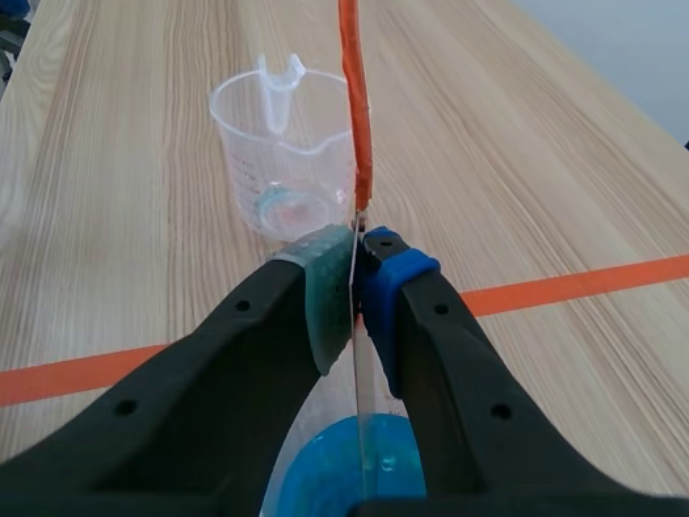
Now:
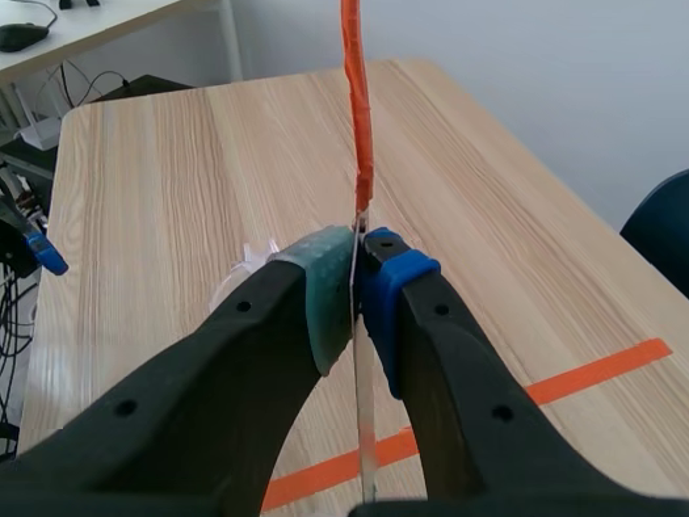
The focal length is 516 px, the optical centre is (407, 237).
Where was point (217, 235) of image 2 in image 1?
[222, 79]
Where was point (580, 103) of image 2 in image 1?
[627, 48]
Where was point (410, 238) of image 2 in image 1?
[447, 114]
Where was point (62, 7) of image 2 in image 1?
out of view
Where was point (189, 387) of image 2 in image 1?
on the gripper
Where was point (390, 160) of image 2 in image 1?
[428, 44]
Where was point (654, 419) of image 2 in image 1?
out of view
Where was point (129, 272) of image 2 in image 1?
[111, 98]
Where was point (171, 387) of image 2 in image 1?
on the gripper
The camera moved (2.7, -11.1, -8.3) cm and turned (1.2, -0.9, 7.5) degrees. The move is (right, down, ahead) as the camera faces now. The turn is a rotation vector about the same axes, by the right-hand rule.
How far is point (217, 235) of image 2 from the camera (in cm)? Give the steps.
In image 1: (222, 79)
Lens distortion: small
With the camera's turn undone = (222, 79) rotated by (-1.2, 0.9, -7.5) degrees = (214, 116)
Parallax in y = 116 - 235 = -119 px
Pixels from centre = 116 - 237 = -121 px
Depth = (focal length * move down - pixels from centre * move ahead) / parallax = (516 * (-11.1) - (-121) * (-8.3)) / (-119) = (-5727.6 - 1004.3) / (-119) = -6731.9 / (-119) = 56.6 cm
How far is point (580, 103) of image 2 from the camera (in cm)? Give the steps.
In image 1: (627, 48)
Lens distortion: small
With the camera's turn undone = (627, 48) rotated by (-1.2, 0.9, -7.5) degrees = (609, 31)
Parallax in y = 31 - 103 = -72 px
Pixels from centre = 31 - 237 = -206 px
Depth = (focal length * move down - pixels from centre * move ahead) / parallax = (516 * (-11.1) - (-206) * (-8.3)) / (-72) = (-5727.6 - 1709.8) / (-72) = -7437.4 / (-72) = 103.3 cm
